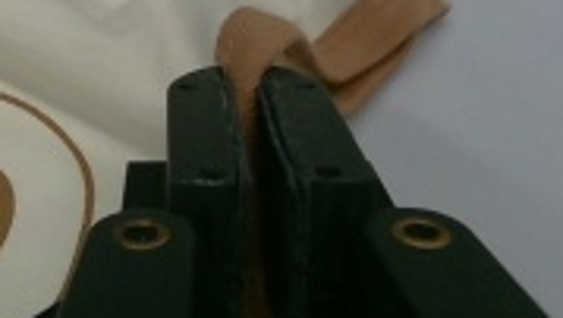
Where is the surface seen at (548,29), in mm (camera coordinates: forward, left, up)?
(157, -58, 29)

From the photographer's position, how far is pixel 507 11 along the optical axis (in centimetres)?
15.8

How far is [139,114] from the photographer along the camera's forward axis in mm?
111

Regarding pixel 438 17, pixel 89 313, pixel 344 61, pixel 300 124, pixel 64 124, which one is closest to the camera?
pixel 89 313

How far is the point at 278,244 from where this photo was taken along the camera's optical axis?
0.08m

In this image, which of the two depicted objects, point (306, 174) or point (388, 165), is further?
point (388, 165)

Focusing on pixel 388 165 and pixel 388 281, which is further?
pixel 388 165

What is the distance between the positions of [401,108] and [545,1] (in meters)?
0.05

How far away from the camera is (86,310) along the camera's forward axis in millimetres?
60

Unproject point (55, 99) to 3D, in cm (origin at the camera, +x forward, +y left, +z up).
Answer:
(11.3, 3.9, 1.0)

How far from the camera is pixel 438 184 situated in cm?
13.5

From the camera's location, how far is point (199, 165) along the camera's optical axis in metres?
0.08

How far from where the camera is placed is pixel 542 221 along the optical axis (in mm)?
134

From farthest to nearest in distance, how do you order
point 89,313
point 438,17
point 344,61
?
point 438,17, point 344,61, point 89,313

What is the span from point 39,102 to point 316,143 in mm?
54

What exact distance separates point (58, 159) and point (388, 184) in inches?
2.44

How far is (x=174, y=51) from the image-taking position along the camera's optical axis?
0.12 meters

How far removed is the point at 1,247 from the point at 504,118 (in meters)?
0.10

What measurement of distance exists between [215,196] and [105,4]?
2.89 inches

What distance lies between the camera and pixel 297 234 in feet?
0.26

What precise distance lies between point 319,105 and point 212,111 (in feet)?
0.05

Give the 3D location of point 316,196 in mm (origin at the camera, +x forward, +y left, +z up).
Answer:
(77, -3, -4)

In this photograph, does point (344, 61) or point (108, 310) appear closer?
point (108, 310)
